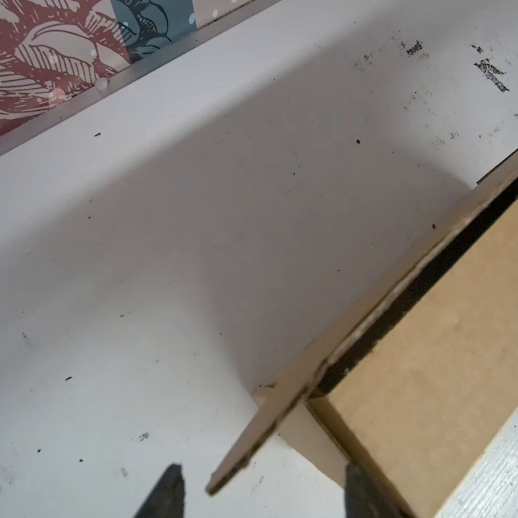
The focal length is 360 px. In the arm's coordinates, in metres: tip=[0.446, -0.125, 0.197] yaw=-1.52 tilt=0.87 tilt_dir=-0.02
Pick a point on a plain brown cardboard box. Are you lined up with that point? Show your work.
Plain brown cardboard box: pixel (434, 356)
Where the gripper would land if it went straight down: (240, 452)
Error right in the image ≈ 0.066 m
Error up in the image ≈ 0.034 m
Image right, in the arm's axes = (cos(yaw), sin(yaw)) = (cos(-1.52), sin(-1.52)) = (0.051, -0.999)
Image up, in the arm's axes = (-sin(yaw), cos(yaw)) = (0.999, 0.051)
Move = error right × image right + error up × image up = 0.066 × (0.051, -0.999) + 0.034 × (0.999, 0.051) = (0.037, -0.064) m
Goal = tip + move = (0.446, -0.125) + (0.037, -0.064) = (0.483, -0.189) m
Length of the move = √(0.037² + (-0.064)²) = 0.074 m
Lined up (within 0.02 m)? 0.074 ≥ 0.02, so no
